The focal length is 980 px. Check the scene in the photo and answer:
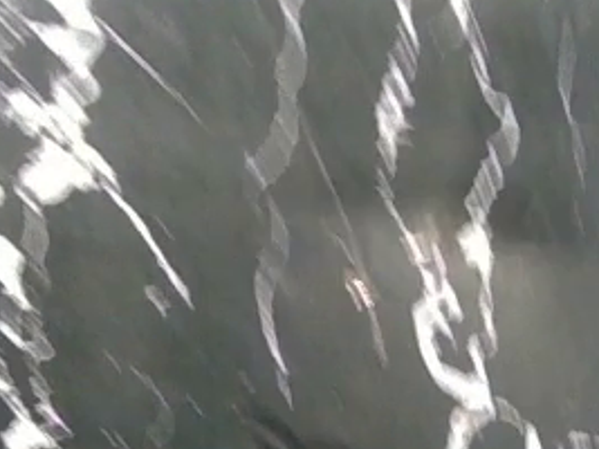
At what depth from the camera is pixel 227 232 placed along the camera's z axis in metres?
0.257

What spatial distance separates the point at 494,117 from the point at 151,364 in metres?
0.116

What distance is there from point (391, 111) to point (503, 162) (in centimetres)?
2.9

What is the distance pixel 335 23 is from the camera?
236 mm

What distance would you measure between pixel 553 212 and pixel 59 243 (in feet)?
0.434

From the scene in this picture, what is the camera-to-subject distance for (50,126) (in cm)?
26.2

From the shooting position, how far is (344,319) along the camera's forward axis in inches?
10.03

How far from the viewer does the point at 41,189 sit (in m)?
0.268

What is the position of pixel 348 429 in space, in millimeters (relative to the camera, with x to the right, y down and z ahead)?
(14, 56, 263)

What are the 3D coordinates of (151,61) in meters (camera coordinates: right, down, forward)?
(-0.037, -0.040, 0.250)

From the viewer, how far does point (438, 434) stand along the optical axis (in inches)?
10.07

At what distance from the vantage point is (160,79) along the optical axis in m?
0.251

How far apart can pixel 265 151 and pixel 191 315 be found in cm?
5.1

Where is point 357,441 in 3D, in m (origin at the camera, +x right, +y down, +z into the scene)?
(0.016, 0.060, 0.263)

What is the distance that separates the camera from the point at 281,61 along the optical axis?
24.2 cm

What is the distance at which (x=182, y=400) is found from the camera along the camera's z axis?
27.4 centimetres
